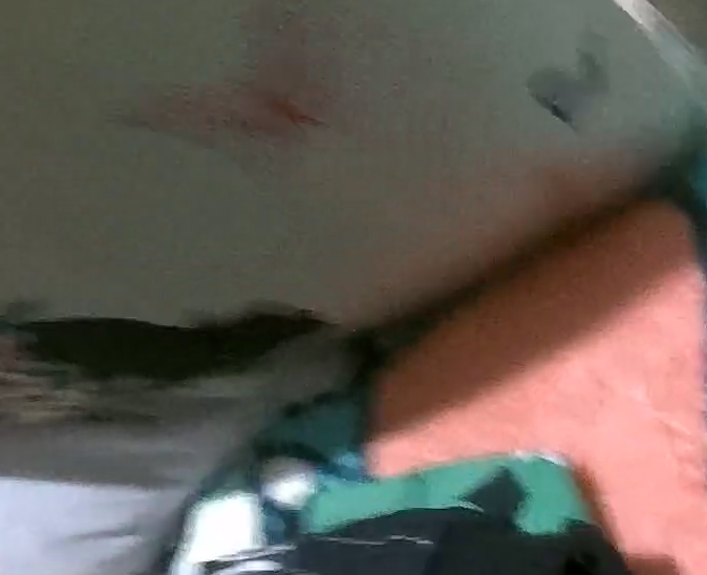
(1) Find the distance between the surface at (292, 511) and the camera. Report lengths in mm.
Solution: Around 240 mm.
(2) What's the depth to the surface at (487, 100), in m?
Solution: 0.133 m from the camera.
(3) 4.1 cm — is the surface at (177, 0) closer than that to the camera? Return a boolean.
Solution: false
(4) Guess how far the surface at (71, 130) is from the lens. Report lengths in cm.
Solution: I'd say 10.6 cm.
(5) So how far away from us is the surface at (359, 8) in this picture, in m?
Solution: The camera is 0.109 m from the surface at (359, 8).
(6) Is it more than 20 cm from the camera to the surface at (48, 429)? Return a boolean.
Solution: true
